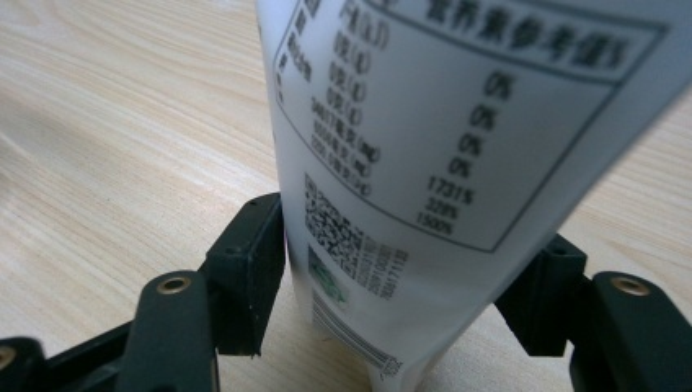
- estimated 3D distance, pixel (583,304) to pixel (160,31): 27.9cm.
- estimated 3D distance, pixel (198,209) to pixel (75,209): 4.9cm.
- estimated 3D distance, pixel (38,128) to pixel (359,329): 19.6cm.
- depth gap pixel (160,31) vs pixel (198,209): 9.2cm.
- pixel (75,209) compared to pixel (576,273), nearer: Pixel (576,273).
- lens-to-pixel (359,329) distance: 6.6cm.
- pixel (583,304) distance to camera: 6.6cm.
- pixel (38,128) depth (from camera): 17.3cm.
